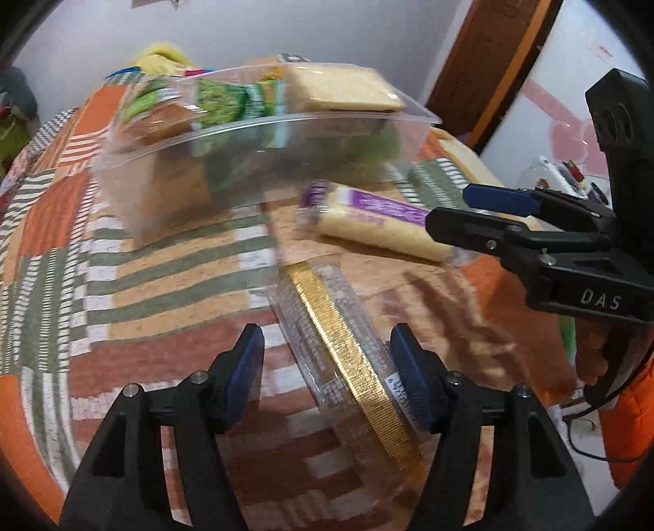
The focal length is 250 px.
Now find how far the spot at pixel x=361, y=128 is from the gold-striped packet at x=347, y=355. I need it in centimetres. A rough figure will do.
approx. 15 centimeters
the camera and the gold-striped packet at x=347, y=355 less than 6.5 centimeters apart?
no
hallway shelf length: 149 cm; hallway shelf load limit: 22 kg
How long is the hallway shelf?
The hallway shelf is 149 cm long.
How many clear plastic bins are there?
There is one clear plastic bin.
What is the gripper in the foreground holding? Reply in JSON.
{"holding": null}
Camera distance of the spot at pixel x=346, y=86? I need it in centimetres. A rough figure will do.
approx. 14 centimeters
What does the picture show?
A black gripper reaches over a patterned cloth with several packets on it and a clear plastic bin of items, while another gripper device is visible on the right.
